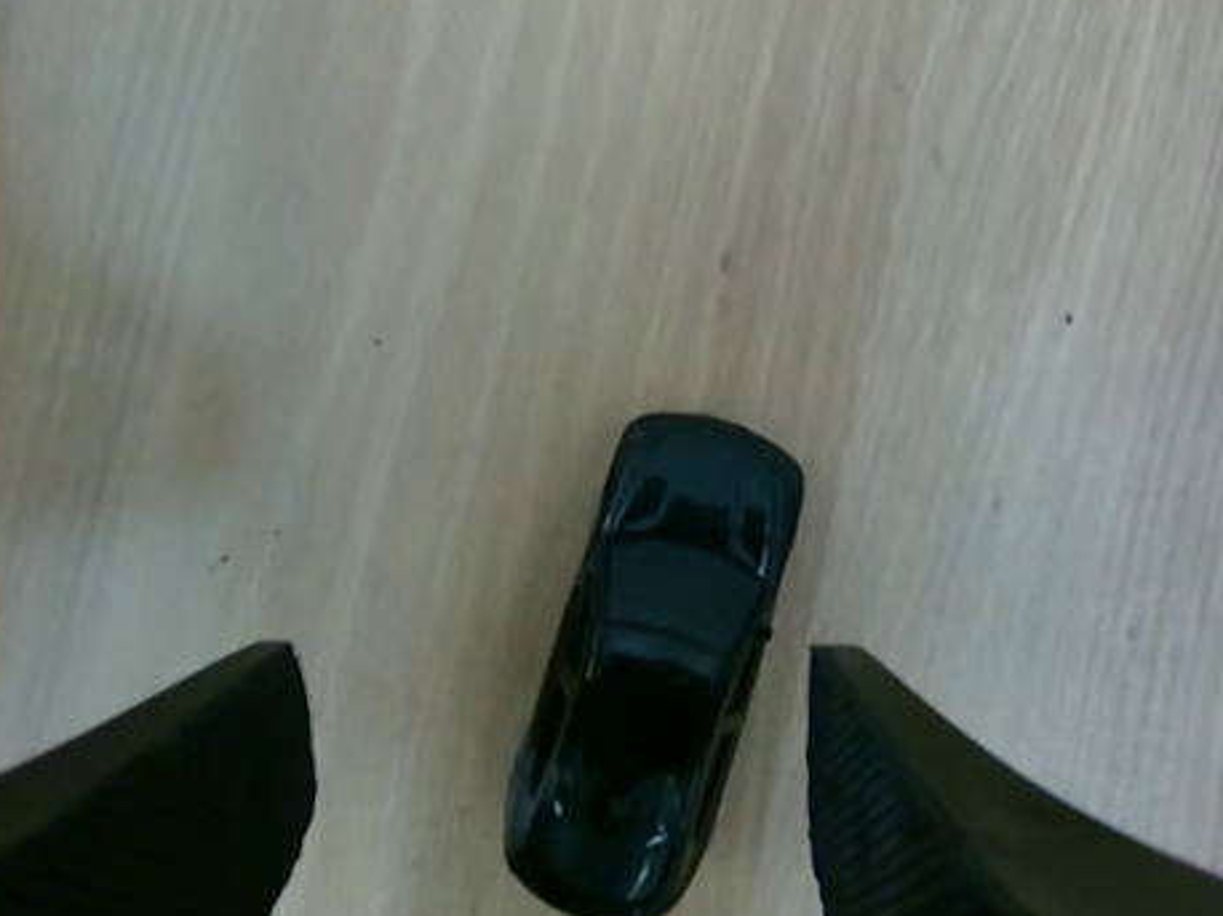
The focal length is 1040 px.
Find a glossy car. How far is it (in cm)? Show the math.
Pixel: (655, 663)
Opposite edges: (575, 913), (733, 425)
Size in the image = sqrt((733 - 575)^2 + (913 - 425)^2) = 513 px
True size: about 6.7 cm
Depth = focal length * true size / size in the image = 1040 * 6.7 / 513 = 13.6 cm
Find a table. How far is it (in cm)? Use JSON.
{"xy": [1149, 153], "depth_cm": 15.6}
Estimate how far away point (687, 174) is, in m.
0.155
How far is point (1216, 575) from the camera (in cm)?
15.4
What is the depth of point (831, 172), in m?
0.156
